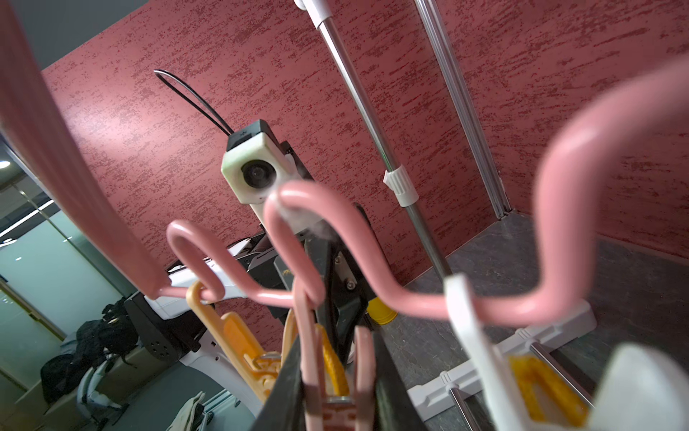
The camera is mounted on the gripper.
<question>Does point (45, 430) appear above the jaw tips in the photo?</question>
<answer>no</answer>
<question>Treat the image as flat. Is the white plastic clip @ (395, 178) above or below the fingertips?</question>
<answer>above</answer>
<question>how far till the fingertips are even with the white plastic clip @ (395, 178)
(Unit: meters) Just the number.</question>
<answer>0.244</answer>
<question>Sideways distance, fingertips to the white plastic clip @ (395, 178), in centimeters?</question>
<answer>7.1 right</answer>
